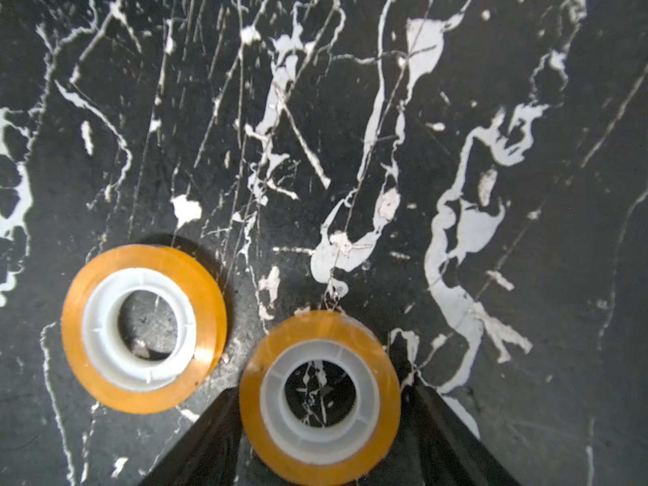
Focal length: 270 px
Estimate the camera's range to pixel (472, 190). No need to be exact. Around 9 centimetres
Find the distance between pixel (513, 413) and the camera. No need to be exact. Around 10 centimetres
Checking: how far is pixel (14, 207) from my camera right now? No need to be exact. Around 10 centimetres
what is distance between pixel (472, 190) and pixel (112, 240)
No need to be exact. Around 13 centimetres
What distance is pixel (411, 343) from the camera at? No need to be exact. Around 10 centimetres
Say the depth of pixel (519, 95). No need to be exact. Around 9 centimetres
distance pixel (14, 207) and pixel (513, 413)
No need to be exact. Around 19 centimetres
